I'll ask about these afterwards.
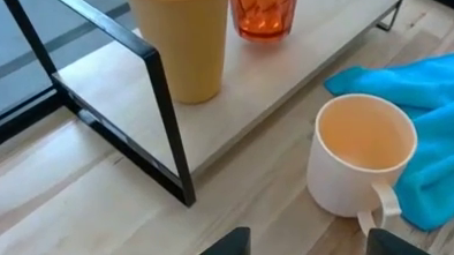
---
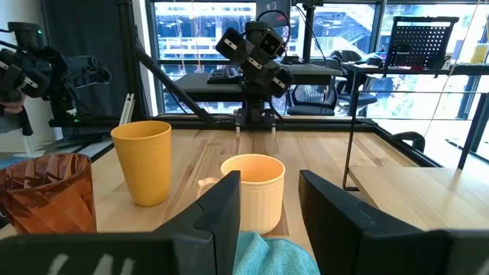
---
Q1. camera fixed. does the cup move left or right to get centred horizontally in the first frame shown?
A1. left

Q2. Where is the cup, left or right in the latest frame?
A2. left

